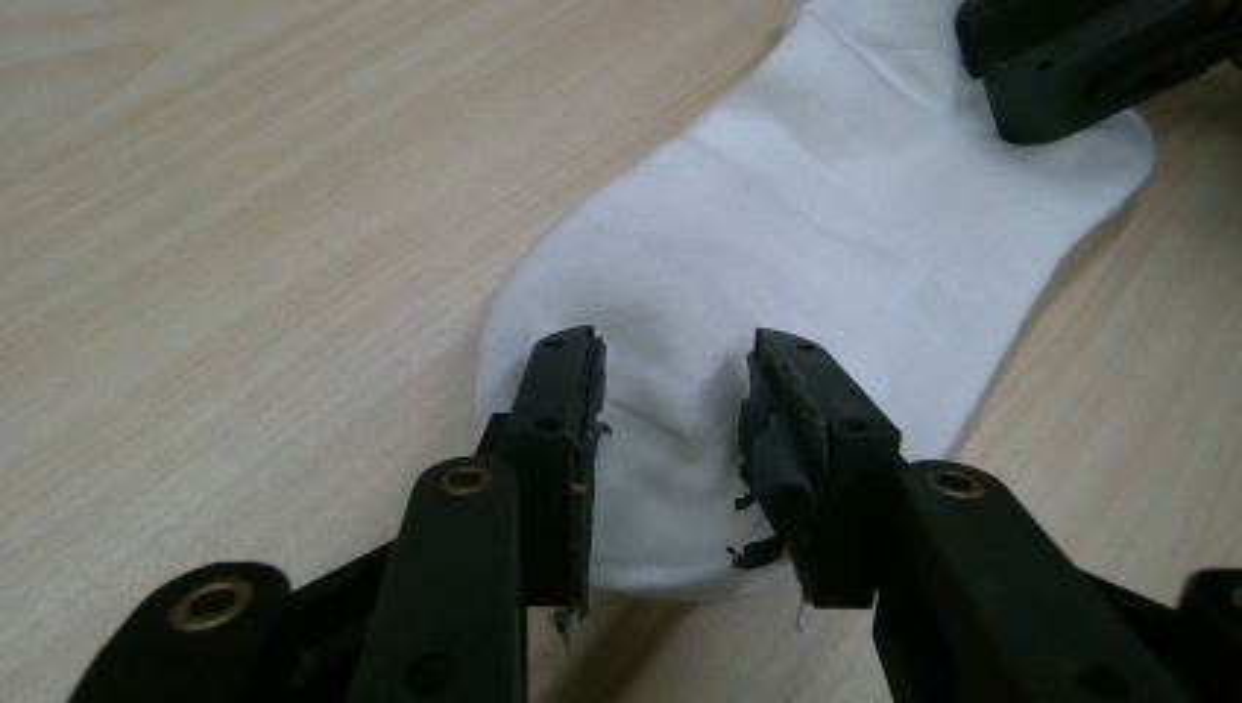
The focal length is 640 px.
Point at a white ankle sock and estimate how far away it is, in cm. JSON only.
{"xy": [839, 218], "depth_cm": 13.8}
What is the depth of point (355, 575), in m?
0.064
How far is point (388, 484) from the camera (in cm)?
10.7
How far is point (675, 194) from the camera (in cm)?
12.7
